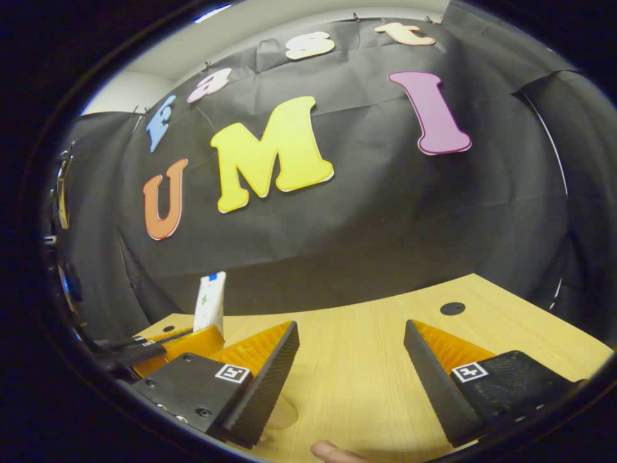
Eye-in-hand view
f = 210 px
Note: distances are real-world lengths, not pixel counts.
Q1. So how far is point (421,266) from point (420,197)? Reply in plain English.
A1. The distance of point (421,266) from point (420,197) is about 7.2 inches.

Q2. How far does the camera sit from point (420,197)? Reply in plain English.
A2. Point (420,197) lies at roughly 16.4 inches from the camera.

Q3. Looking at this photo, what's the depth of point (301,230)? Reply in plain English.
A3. The scene depth at point (301,230) is 19.0 inches.

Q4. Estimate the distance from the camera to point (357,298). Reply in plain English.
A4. Point (357,298) has a depth from the camera of 18.7 inches.

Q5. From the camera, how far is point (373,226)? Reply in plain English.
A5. Looking through the camera, point (373,226) is about 17.5 inches away.

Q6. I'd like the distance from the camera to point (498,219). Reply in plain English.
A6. The estimated depth of point (498,219) from the camera is 14.6 inches.

